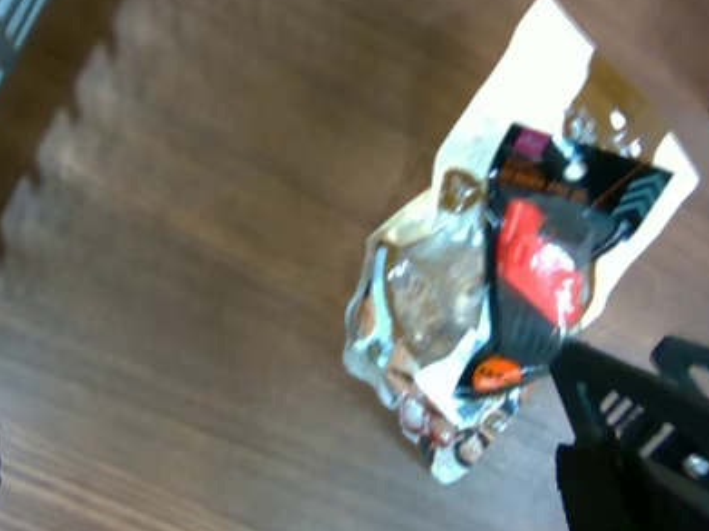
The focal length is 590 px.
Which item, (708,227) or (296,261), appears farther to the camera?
(708,227)

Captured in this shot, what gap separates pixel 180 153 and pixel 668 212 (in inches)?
11.19

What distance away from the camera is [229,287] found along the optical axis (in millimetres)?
295

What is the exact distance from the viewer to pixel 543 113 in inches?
11.86

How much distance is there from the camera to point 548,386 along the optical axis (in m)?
0.359

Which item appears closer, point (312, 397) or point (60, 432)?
point (60, 432)

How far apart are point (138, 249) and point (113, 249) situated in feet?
0.040

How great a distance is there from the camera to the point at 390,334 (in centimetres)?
29.3

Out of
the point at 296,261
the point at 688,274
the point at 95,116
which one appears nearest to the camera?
the point at 95,116

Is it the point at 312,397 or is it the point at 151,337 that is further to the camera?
the point at 312,397

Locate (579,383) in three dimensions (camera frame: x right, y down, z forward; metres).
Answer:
(0.082, 0.044, 0.232)

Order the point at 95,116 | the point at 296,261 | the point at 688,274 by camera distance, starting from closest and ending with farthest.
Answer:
the point at 95,116 → the point at 296,261 → the point at 688,274

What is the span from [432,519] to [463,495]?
0.022 m

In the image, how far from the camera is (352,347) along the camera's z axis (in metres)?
0.289

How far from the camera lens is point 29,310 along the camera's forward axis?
0.266m

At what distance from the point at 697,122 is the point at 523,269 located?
0.172 meters

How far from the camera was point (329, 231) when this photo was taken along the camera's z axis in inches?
12.17

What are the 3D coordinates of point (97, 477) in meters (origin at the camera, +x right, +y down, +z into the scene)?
(-0.130, 0.107, 0.282)

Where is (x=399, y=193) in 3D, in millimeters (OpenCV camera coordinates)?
(23, -39, 319)

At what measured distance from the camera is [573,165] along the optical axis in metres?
0.303

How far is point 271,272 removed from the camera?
301mm

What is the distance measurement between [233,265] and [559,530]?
9.93 inches

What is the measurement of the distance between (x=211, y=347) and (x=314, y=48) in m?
0.162
